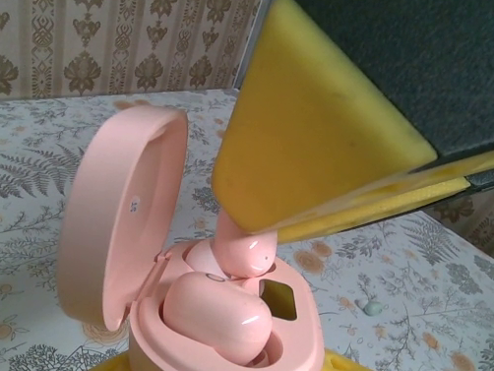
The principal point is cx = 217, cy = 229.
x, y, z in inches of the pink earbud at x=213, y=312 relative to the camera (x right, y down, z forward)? (0.0, 0.6, 2.9)
